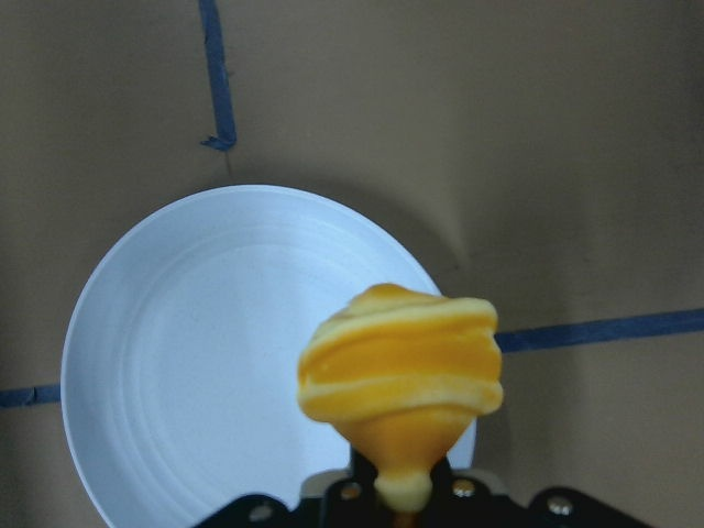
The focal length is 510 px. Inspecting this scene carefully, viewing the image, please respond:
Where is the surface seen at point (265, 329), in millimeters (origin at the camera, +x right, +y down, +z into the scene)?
(-47, 35, 258)

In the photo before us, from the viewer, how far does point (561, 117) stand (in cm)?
23.5

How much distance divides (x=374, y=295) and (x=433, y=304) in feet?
0.055

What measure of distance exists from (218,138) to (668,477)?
27.2 centimetres

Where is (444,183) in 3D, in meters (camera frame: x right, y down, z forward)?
(0.041, -0.037, 0.245)

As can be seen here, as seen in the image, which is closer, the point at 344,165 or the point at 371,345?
the point at 371,345

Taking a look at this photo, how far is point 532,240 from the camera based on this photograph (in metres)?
0.239

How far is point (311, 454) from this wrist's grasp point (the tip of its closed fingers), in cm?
10.8

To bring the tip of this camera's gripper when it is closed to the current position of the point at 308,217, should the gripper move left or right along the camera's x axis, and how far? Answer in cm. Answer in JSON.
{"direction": "left", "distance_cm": 3.5}

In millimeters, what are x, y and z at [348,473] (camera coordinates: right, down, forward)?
(-3, 52, 125)

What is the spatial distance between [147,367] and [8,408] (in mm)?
97

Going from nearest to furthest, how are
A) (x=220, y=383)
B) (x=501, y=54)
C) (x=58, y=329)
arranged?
(x=501, y=54) → (x=220, y=383) → (x=58, y=329)

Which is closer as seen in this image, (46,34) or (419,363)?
(419,363)

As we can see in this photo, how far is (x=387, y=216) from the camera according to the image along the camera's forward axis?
25.0cm

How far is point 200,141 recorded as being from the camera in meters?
0.265

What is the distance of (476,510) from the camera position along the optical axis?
0.105m

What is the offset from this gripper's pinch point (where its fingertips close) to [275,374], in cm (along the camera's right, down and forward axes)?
(-5.3, -0.2, 9.8)

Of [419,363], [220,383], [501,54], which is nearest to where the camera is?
[419,363]

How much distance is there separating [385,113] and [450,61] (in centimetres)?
3.9

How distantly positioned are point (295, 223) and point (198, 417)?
115 millimetres

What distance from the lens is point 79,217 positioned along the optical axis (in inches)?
10.96

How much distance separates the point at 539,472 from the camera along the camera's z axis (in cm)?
24.2

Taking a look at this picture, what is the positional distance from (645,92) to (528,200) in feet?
0.229

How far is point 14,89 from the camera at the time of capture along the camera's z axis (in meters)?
0.282

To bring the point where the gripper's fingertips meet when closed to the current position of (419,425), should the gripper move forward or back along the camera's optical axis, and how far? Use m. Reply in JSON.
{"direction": "back", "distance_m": 0.044}

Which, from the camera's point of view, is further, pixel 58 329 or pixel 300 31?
pixel 58 329

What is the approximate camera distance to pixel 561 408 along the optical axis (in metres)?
0.239
